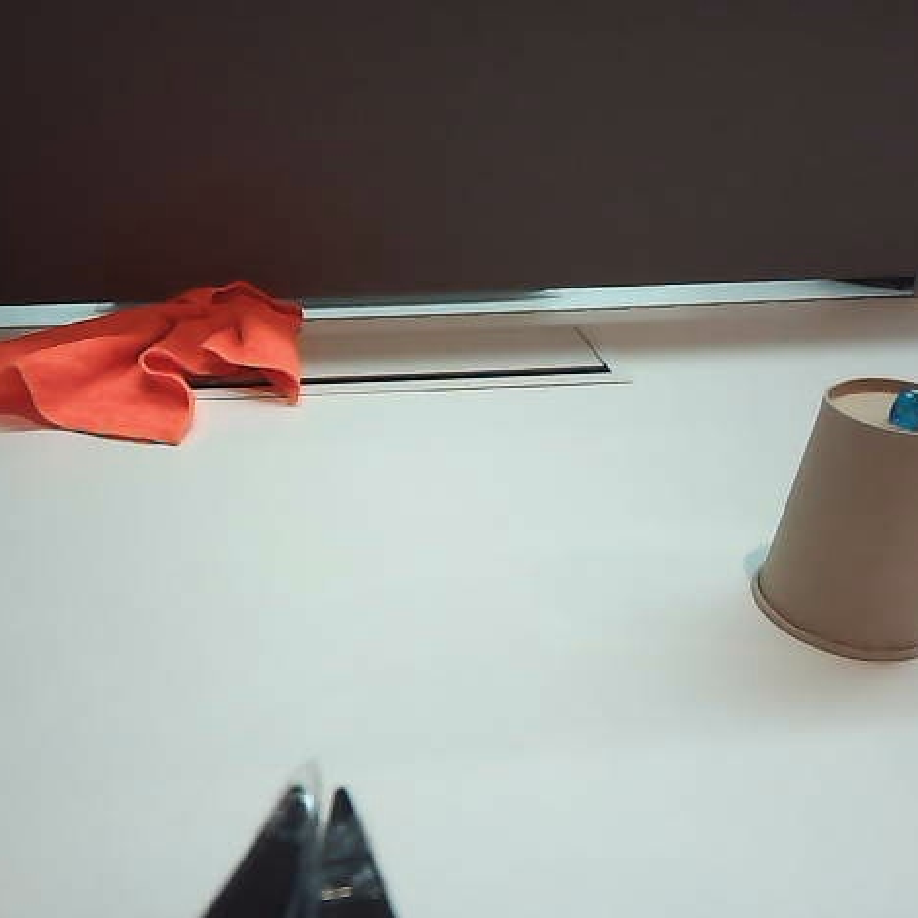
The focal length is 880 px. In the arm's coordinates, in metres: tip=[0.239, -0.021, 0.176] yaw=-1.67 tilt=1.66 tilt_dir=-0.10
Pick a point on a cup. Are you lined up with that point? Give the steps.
Cup: pixel (864, 523)
Going straight down, the gripper lands: below the picture
Offset right in the picture ≈ 0.174 m
Offset up in the picture ≈ 0.226 m
Picture right, in the arm's axes = (cos(yaw), sin(yaw)) = (cos(-1.67), sin(-1.67)) = (-0.099, -0.995)
Picture up, in the arm's axes = (-sin(yaw), cos(yaw)) = (0.995, -0.099)
Move = offset right · picture right + offset up · picture up = 0.174 · (-0.099, -0.995) + 0.226 · (0.995, -0.099) = (0.208, -0.196) m
Goal = tip + move = (0.239, -0.021) + (0.208, -0.196) = (0.447, -0.217) m
Distance to move = √(0.208² + (-0.196)²) = 0.286 m
Lined up (within 0.02 m)? 0.286 ≥ 0.02, so no
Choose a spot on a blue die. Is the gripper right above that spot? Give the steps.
Blue die: pixel (915, 412)
Going straight down, the gripper lands: below the picture
Offset right in the picture ≈ 0.192 m
Offset up in the picture ≈ 0.237 m
Picture right, in the arm's axes = (cos(yaw), sin(yaw)) = (cos(-1.67), sin(-1.67)) = (-0.099, -0.995)
Picture up, in the arm's axes = (-sin(yaw), cos(yaw)) = (0.995, -0.099)
Move = offset right · picture right + offset up · picture up = 0.192 · (-0.099, -0.995) + 0.237 · (0.995, -0.099) = (0.217, -0.215) m
Goal = tip + move = (0.239, -0.021) + (0.217, -0.215) = (0.456, -0.236) m
Distance to move = √(0.217² + (-0.215)²) = 0.305 m
Lined up (within 0.02 m)? 0.305 ≥ 0.02, so no
